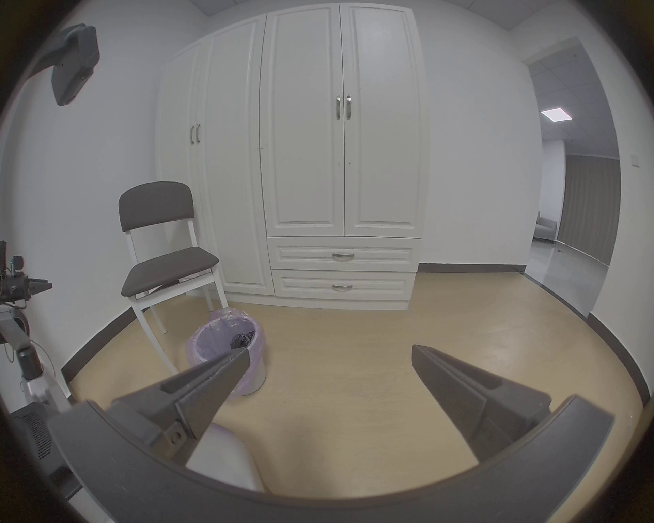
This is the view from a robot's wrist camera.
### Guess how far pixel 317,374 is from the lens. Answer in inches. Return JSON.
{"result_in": 25.0}

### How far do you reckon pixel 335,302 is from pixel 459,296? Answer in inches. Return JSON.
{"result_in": 36.3}

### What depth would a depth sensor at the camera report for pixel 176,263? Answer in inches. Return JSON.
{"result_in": 22.7}

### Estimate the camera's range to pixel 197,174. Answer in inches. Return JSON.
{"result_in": 30.5}

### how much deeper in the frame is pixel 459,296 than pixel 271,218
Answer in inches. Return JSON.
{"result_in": 9.5}

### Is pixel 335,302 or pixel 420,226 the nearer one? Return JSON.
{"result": "pixel 420,226"}

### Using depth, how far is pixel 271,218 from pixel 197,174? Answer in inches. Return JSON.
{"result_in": 20.5}

